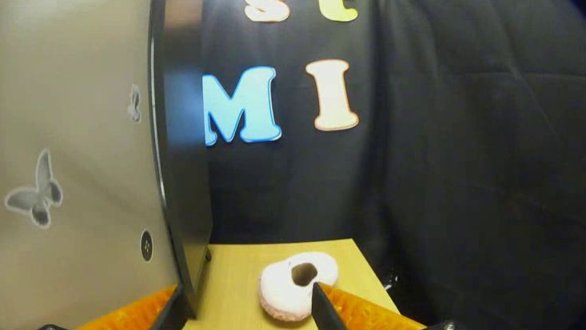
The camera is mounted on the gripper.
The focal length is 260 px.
pixel (294, 6) depth value: 852 mm.
pixel (294, 6) / pixel (281, 206) distance: 893 mm.
distance camera to pixel (317, 180): 869 mm.
